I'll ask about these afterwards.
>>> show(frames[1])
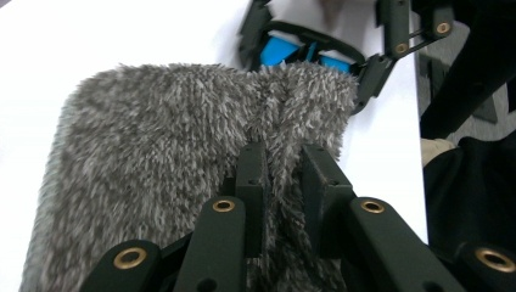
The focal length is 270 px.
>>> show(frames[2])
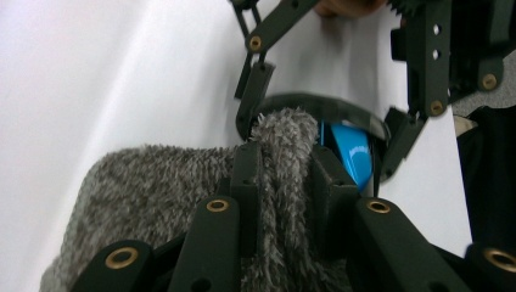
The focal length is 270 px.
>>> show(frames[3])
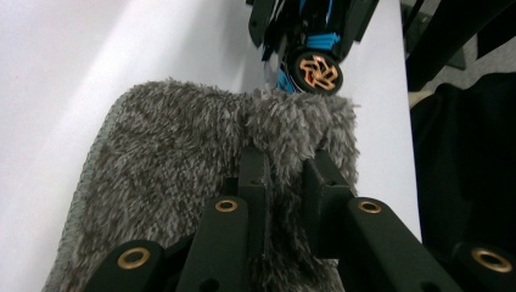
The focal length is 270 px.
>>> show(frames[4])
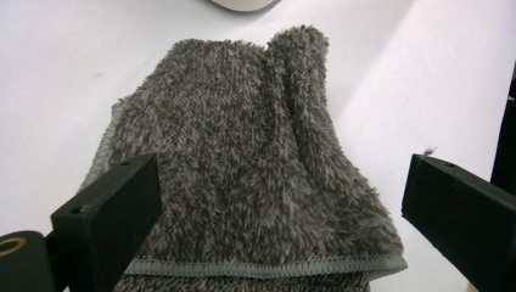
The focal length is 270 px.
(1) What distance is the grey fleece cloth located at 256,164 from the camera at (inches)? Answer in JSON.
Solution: {"value_in": 5.0}
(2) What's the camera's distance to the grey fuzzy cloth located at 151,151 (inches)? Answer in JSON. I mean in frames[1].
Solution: {"value_in": 4.6}
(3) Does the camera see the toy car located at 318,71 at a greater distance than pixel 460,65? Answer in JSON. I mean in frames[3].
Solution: {"value": false}
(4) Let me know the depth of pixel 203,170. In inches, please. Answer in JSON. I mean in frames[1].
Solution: {"value_in": 4.5}
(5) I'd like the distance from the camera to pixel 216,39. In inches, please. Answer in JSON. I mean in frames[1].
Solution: {"value_in": 7.9}
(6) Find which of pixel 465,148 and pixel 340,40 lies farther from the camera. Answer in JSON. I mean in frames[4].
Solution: {"value": "pixel 340,40"}
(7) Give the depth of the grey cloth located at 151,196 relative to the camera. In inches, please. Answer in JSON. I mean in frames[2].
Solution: {"value_in": 3.7}
